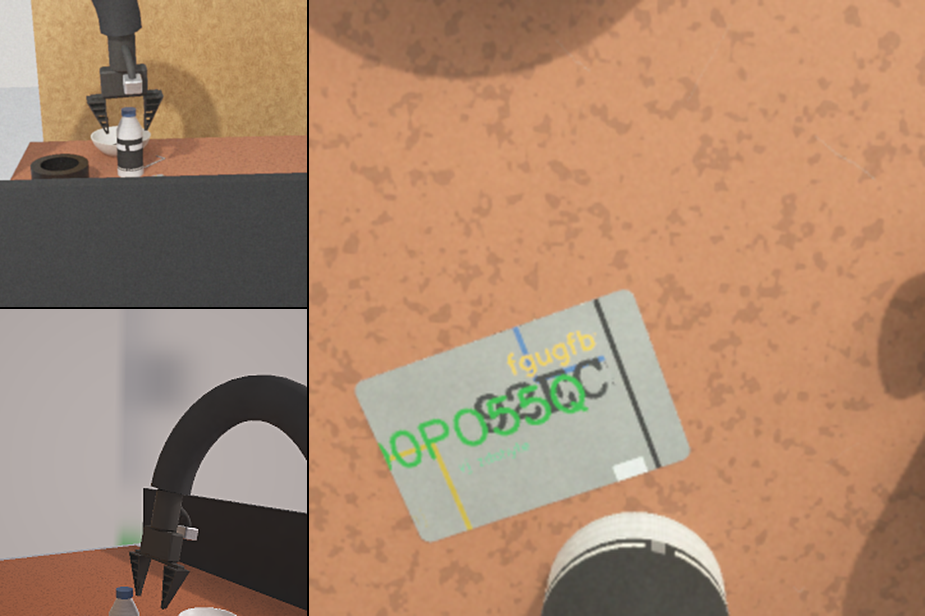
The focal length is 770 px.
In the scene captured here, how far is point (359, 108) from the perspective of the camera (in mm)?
208

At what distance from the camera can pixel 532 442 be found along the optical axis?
0.227 meters

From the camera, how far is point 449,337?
222 millimetres

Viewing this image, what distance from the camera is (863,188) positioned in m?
0.208

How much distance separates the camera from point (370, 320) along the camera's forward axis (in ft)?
0.726

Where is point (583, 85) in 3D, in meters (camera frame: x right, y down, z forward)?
(-0.009, -0.059, 0.204)

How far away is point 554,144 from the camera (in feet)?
0.683

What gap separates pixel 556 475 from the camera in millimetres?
230

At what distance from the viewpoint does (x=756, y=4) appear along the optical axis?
198mm

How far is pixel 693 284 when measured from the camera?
216 millimetres
